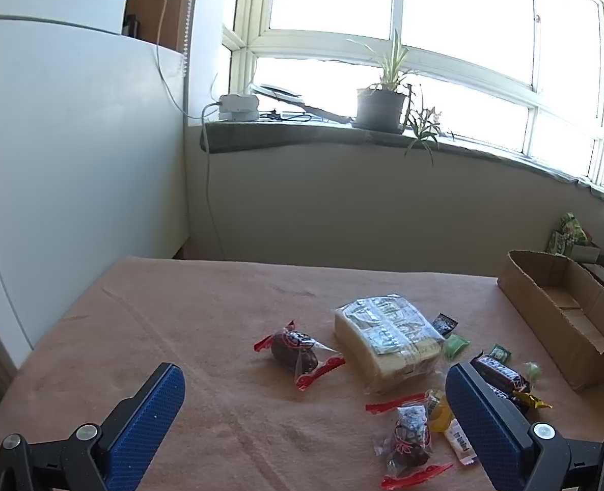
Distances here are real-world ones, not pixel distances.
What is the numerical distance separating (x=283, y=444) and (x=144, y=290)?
289 mm

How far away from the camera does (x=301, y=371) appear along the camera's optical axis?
0.265m

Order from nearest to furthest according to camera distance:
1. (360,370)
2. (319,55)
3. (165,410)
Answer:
(165,410) → (360,370) → (319,55)

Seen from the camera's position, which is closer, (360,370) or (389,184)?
(360,370)

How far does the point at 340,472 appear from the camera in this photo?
0.184 meters

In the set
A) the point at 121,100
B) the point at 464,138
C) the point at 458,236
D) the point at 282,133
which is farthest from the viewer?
the point at 464,138

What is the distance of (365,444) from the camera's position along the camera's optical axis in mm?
207

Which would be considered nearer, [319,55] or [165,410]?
[165,410]

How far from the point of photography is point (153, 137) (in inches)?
23.24

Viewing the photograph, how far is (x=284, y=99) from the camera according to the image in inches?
44.46

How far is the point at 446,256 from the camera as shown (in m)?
0.882

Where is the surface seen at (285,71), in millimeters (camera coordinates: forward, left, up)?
(1354, 87, 846)

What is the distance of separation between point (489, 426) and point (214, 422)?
0.220 meters

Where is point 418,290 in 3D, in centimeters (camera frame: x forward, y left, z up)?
(42.5, -16.7, -6.3)

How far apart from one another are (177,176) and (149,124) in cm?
20.3

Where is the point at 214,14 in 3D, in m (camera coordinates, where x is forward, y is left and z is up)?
(0.743, 0.272, 0.714)

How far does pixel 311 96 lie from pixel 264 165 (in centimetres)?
80.5

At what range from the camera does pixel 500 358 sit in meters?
0.285

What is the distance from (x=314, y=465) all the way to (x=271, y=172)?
0.703m

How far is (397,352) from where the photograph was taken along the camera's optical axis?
0.262 metres

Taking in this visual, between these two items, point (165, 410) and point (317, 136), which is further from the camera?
point (317, 136)

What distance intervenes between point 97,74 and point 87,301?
341 mm

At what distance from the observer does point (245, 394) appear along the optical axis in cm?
25.1
